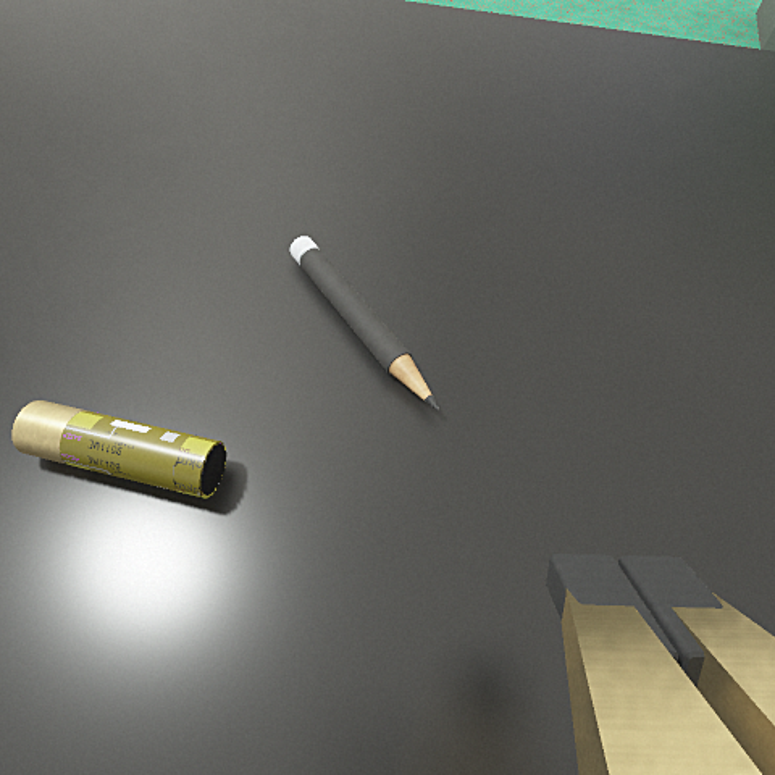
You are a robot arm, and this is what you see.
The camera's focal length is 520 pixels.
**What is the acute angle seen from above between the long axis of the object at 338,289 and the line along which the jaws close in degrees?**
56 deg

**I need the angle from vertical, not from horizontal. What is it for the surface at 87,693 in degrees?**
90 deg

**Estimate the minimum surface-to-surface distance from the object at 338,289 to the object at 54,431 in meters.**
0.063 meters

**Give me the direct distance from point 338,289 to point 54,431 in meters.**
0.110 meters

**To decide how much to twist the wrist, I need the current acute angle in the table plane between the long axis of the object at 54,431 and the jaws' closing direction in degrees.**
13 deg

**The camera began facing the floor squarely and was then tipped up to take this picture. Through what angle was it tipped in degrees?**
35 deg

